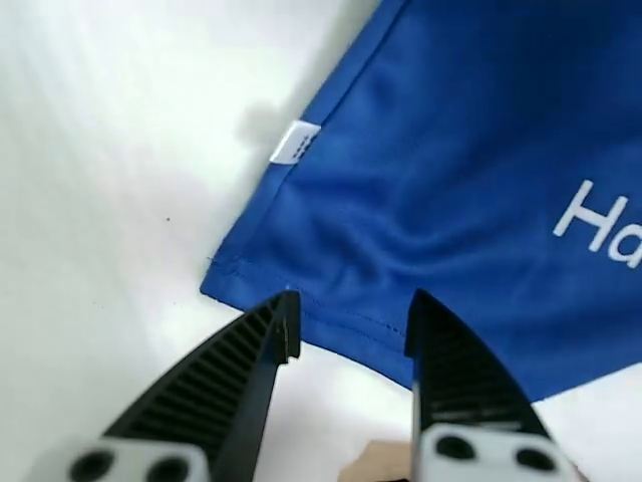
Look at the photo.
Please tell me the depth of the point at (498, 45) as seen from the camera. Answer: The depth is 13.5 centimetres.
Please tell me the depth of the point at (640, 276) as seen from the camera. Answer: The depth is 15.8 centimetres.
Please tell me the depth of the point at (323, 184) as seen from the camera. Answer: The depth is 15.2 centimetres.
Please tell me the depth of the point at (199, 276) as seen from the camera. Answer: The depth is 16.5 centimetres.
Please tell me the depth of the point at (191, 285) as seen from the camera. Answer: The depth is 16.7 centimetres.
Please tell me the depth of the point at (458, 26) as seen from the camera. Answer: The depth is 13.3 centimetres.
